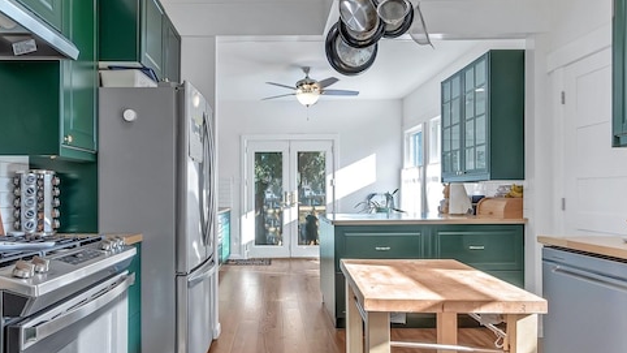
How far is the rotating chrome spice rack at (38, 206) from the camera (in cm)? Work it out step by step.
Edges: (35, 169), (35, 234)
Actual size ≈ 33.9 cm
Apparent size = 234 − 169 = 65 px
Focal length ≈ 470 px
Depth = focal length × actual size ÷ apparent size = 470 × 33.9 ÷ 65 = 245.1 cm
